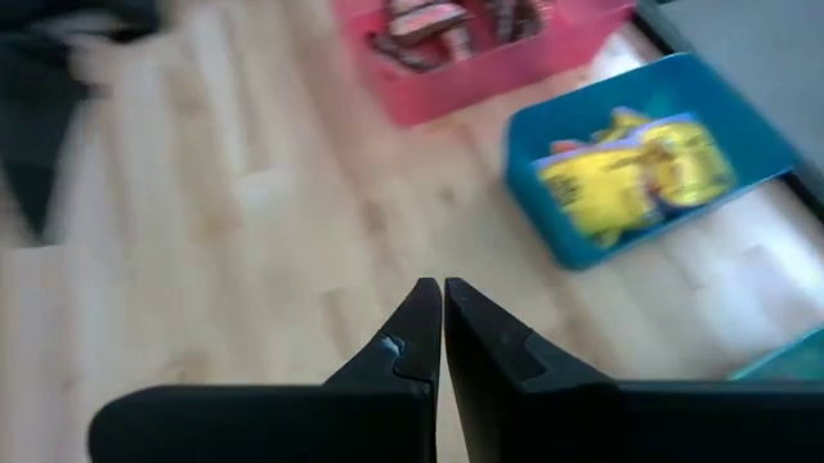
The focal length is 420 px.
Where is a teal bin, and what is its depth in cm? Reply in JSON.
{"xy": [674, 88], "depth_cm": 35.9}
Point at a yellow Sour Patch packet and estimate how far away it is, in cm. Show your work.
Position in the image: (693, 175)
Edges: (666, 118), (704, 204)
Apparent span = sqrt((704 - 666)**2 + (204 - 118)**2) = 94 px
Real span ~ 7.8 cm
Distance from the camera = focal length * real span / apparent span = 420 * 7.8 / 94 = 34.9 cm
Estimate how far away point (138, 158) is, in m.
0.38
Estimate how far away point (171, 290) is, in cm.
32.1
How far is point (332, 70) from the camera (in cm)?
42.6
